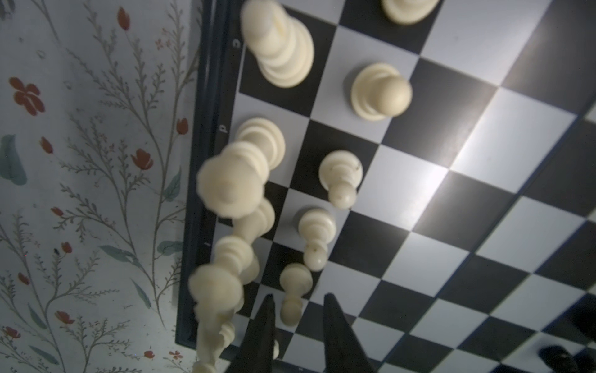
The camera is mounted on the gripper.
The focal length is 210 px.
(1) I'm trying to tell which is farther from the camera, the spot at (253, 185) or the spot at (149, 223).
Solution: spot at (149, 223)
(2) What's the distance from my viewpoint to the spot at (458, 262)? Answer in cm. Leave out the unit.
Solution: 9.2
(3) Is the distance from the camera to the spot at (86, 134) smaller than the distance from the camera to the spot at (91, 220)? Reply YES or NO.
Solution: YES
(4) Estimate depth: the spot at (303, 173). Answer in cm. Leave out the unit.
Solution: 8.4
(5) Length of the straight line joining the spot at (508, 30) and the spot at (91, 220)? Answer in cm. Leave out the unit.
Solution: 21.4
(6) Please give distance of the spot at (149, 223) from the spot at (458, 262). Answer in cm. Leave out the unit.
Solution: 16.6
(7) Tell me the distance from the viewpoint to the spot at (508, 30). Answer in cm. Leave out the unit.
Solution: 6.1
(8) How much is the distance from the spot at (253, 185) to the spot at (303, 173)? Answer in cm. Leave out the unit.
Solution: 4.2
